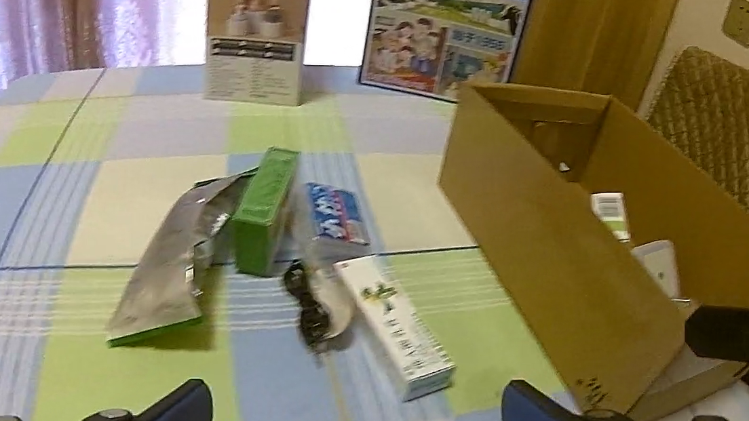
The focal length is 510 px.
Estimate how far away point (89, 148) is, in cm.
52.6
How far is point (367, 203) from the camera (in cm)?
51.9
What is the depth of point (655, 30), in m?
0.88
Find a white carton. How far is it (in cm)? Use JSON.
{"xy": [399, 338], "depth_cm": 35.8}
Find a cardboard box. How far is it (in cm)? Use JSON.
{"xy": [545, 247], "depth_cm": 38.4}
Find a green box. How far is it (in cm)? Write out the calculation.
Location: (266, 213)
Opposite edges: (237, 206), (283, 215)
Size in pixels = √((283 − 237)² + (215 − 206)²) = 47 px
Physical size ≈ 3.8 cm
Depth = focal length × physical size / size in pixels = 510 × 3.8 / 47 = 41.2 cm
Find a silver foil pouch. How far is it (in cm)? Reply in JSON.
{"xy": [165, 267], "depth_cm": 34.6}
